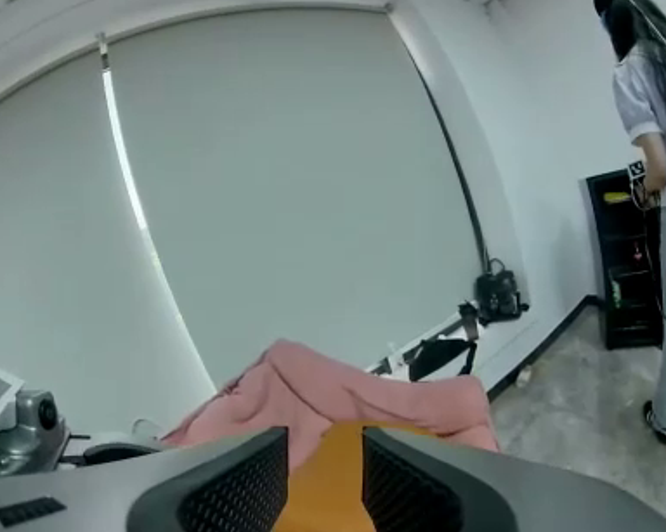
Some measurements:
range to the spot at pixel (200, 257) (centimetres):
96.4
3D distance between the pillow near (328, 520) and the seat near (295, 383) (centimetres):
51.6
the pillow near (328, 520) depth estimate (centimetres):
29.6
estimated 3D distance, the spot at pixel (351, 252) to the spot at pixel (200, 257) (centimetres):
64.5
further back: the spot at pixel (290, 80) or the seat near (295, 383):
spot at pixel (290, 80)
